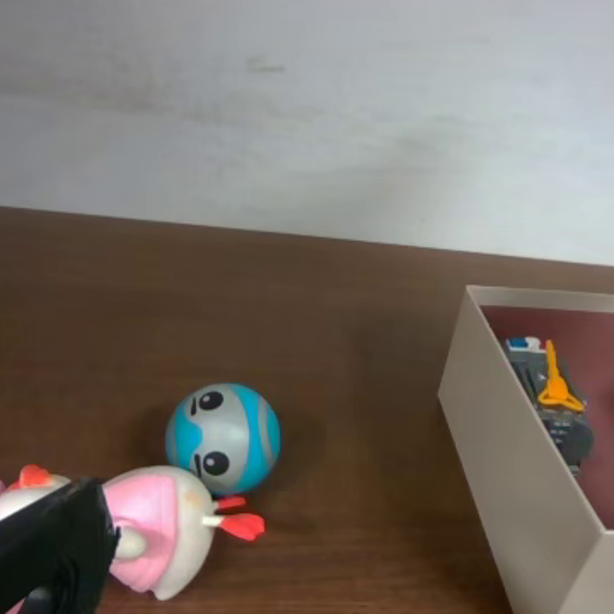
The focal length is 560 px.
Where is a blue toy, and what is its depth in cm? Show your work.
Location: (222, 437)
Edge pixels: (179, 403), (271, 468)
Apparent size = √((271 − 179)² + (468 − 403)²) = 113 px
Physical size ≈ 5.7 cm
Distance from the camera = focal length × physical size ÷ apparent size = 560 × 5.7 ÷ 113 = 28.2 cm
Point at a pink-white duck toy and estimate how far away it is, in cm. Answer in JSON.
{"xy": [162, 505], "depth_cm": 23.3}
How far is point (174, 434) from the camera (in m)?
0.277
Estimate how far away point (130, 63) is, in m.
0.519
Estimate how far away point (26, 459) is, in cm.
30.2
